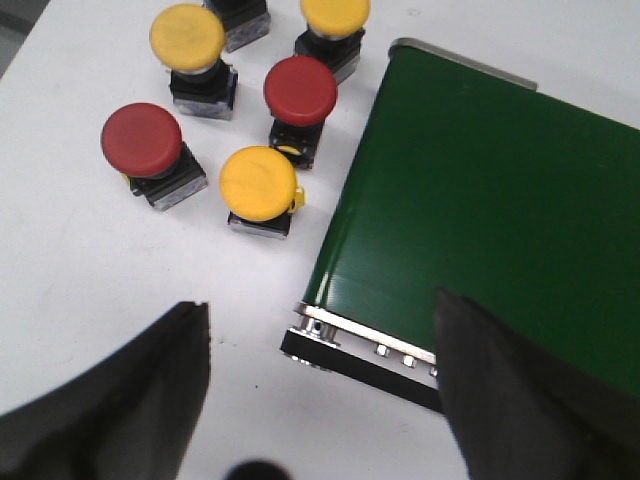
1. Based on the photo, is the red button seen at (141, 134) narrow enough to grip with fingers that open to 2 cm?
no
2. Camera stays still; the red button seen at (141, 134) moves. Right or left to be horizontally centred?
right
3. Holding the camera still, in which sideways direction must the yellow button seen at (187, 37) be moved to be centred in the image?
right
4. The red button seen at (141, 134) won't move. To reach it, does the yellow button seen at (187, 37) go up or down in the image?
down
